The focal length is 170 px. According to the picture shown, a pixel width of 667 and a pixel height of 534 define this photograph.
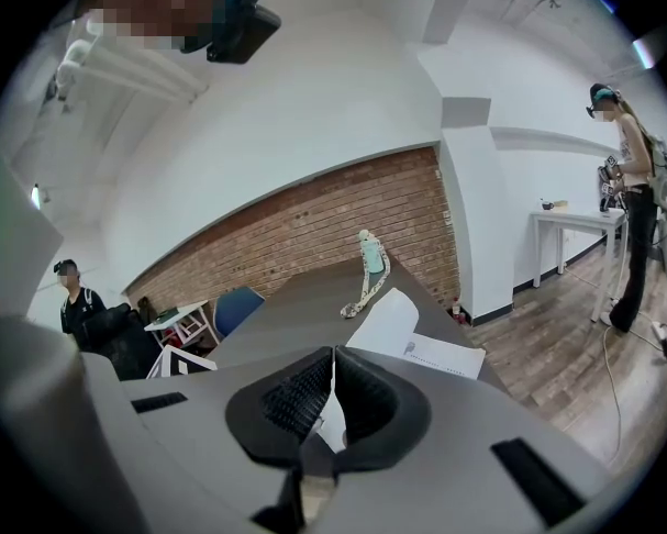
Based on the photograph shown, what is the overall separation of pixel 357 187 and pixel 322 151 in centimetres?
37.6

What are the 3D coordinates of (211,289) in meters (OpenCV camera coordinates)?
(-1.403, 0.266, 1.649)

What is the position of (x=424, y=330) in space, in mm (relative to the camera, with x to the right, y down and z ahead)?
(221, 154, 361)

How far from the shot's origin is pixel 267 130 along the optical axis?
3.317ft

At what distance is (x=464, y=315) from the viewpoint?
4.113 ft

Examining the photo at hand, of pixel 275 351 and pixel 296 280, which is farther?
pixel 296 280

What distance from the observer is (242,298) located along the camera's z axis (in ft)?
4.310

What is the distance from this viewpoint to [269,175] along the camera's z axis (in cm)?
111.3

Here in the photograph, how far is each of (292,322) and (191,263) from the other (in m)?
1.812

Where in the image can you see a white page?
(408, 324)

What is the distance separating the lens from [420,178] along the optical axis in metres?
1.119

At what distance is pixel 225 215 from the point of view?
1.266 metres

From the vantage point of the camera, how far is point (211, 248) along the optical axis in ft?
4.928

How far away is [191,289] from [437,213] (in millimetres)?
2773

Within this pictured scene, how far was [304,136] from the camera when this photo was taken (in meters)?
1.006

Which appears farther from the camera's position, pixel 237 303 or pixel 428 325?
pixel 237 303

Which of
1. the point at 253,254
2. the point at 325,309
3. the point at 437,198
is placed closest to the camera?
the point at 325,309

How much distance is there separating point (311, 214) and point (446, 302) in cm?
145.2
